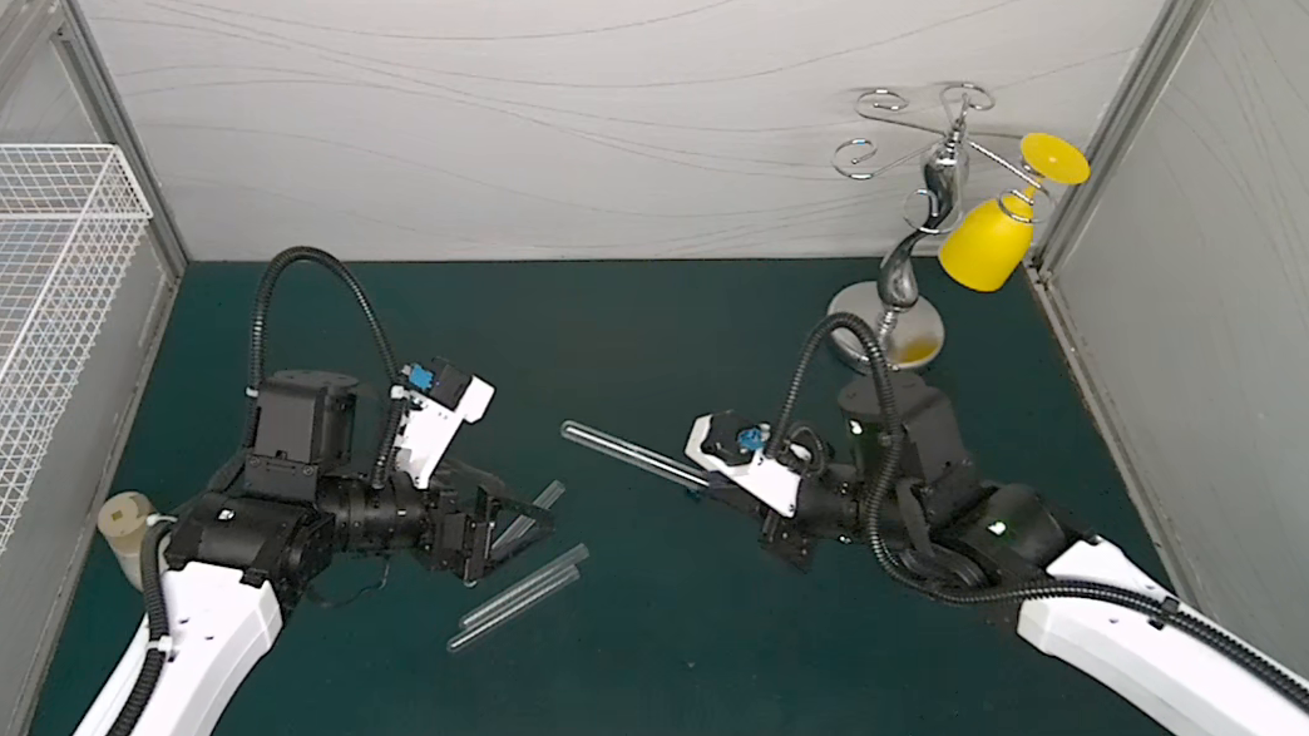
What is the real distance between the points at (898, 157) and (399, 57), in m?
0.553
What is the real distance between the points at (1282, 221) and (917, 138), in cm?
34.3
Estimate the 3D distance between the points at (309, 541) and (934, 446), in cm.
40.0
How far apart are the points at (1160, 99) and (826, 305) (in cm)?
43.9
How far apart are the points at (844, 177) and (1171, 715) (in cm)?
58.6
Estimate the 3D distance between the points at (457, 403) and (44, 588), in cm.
57.1
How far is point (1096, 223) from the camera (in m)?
1.197
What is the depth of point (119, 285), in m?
0.769
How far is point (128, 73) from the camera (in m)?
1.046
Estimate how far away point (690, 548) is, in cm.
97.2
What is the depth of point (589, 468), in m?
0.774
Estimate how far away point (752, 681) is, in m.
0.878
